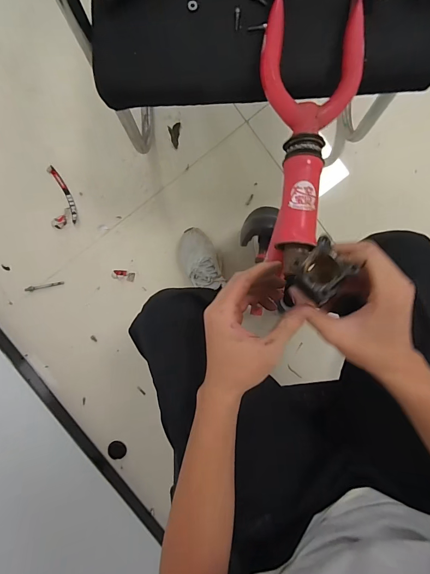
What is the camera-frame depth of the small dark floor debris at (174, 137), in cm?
89.2
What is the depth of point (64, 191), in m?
0.910
